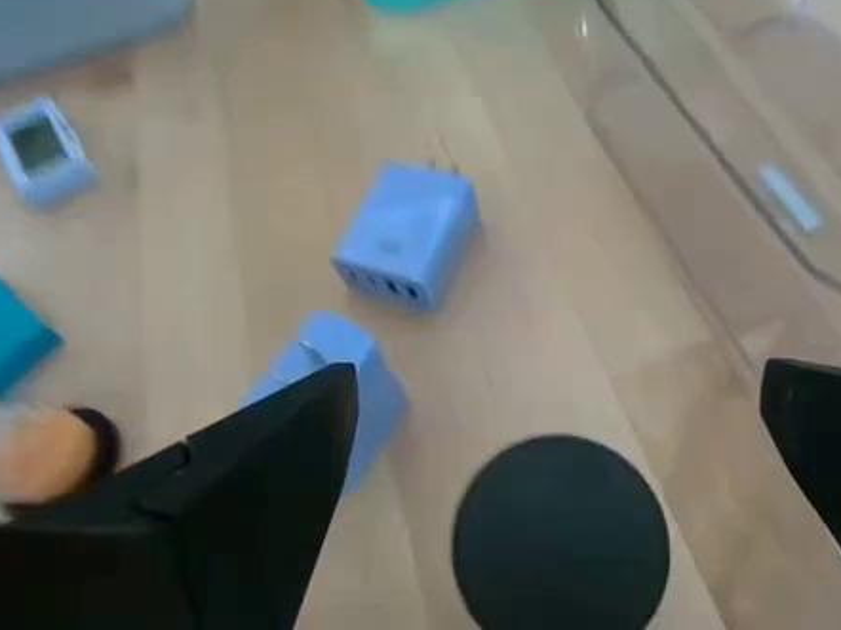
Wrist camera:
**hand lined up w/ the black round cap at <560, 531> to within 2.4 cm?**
No.

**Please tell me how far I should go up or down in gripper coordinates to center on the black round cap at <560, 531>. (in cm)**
Down by 4.0 cm.

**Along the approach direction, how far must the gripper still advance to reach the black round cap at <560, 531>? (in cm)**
Approx. 0.9 cm.

